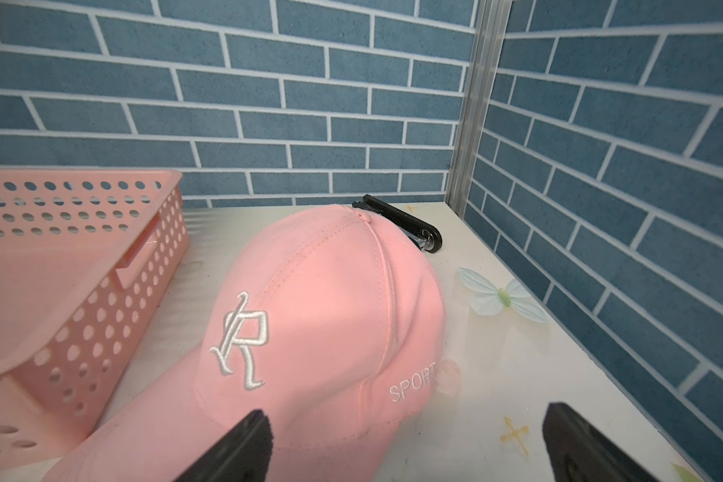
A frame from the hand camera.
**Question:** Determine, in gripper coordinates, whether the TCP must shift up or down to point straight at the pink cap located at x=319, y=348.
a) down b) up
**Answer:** a)

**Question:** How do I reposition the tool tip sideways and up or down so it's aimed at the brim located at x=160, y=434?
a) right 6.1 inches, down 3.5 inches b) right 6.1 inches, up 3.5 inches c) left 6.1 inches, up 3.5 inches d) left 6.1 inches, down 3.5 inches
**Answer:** d)

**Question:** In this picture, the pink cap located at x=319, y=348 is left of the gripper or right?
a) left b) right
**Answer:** a)

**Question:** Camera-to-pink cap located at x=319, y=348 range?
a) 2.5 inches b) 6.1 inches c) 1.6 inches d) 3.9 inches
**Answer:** b)

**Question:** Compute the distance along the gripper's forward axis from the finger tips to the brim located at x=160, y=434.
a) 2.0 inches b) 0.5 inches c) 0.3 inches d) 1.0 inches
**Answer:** a)

